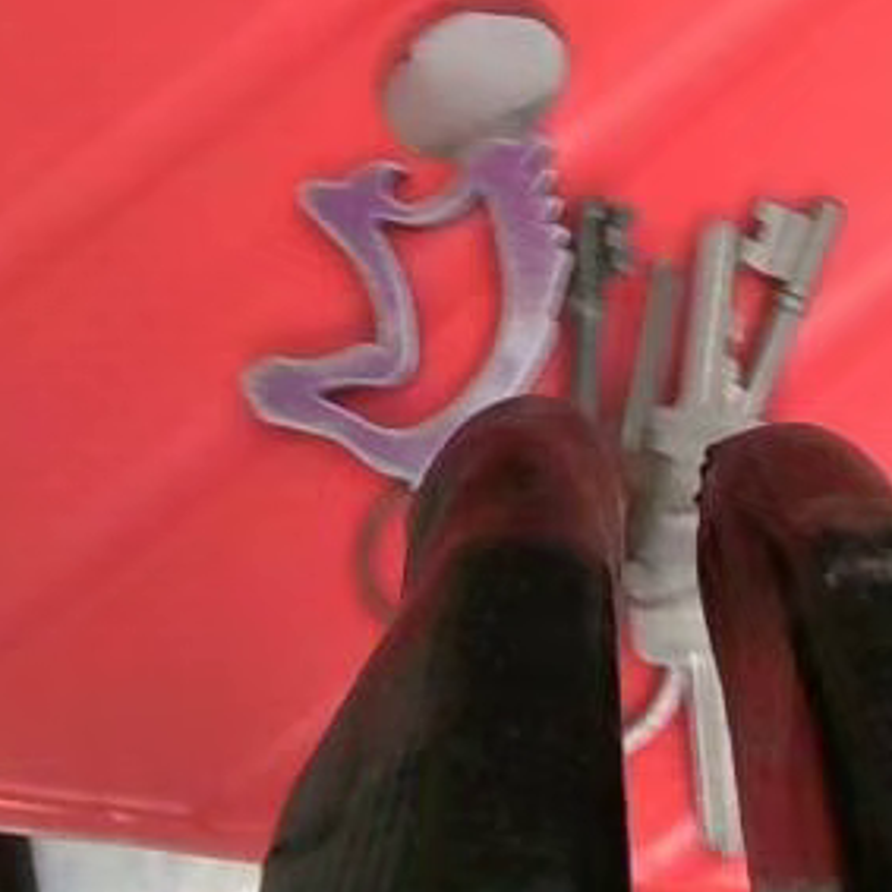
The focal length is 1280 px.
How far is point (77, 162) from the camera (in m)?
0.214
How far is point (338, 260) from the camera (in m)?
0.208
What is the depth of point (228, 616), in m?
0.201
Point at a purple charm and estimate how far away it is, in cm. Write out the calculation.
Position in the image: (505, 178)
Opposite edges: (366, 463), (452, 183)
Size in pixels = sqrt((452 - 366)^2 + (463 - 183)^2) = 293 px
Real size ≈ 4.7 cm
Distance from the camera = focal length * real size / size in pixels = 1280 * 4.7 / 293 = 20.5 cm
